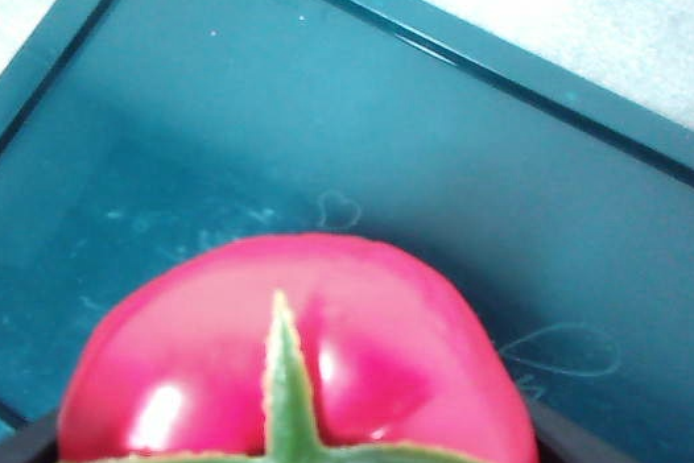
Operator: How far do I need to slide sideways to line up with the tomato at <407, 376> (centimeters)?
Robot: 1.2cm right
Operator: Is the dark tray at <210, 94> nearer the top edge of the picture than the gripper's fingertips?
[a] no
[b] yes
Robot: [b]
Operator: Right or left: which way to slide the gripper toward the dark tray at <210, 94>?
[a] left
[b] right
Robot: [a]
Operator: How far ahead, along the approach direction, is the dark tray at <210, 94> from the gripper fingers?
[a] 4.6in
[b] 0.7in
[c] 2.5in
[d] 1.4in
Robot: [c]
